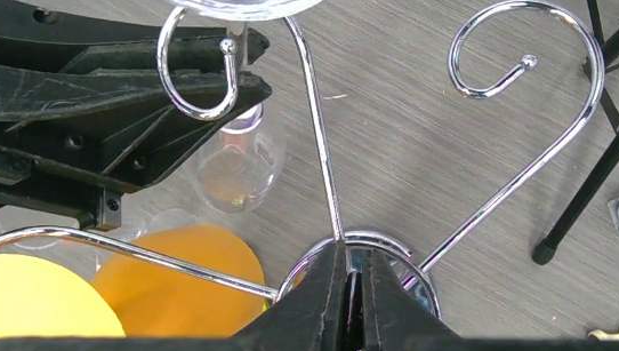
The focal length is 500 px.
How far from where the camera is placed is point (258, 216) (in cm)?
50.1

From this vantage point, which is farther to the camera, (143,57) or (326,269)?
(143,57)

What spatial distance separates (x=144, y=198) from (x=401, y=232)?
261 mm

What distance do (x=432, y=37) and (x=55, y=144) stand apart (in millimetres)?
420

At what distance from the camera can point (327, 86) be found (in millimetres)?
526

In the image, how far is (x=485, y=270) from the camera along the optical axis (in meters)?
0.465

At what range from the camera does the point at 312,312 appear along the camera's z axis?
0.092 meters

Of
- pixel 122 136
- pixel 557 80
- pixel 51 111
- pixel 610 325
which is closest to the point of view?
pixel 51 111

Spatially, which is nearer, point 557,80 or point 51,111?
point 51,111

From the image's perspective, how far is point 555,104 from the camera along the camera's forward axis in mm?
495

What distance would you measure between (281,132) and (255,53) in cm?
30.3

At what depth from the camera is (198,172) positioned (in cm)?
51.7

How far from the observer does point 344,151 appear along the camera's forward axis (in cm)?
50.7

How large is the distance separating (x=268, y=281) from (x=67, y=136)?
12.11 inches

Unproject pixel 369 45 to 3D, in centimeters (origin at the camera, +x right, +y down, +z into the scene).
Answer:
(6.5, -13.9, 53.1)

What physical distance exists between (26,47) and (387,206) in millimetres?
357

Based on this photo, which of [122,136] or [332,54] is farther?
[332,54]

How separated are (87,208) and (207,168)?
11.43 inches

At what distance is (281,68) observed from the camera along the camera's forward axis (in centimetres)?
53.5

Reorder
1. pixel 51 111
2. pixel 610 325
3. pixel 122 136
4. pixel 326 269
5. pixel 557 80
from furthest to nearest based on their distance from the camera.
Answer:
pixel 557 80, pixel 610 325, pixel 122 136, pixel 51 111, pixel 326 269

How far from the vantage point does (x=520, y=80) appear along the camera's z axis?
50.5 centimetres

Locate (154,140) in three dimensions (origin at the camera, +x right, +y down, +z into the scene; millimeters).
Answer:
(-67, -15, 224)

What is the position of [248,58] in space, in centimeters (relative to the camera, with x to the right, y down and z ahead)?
(-2.5, -4.8, 21.2)
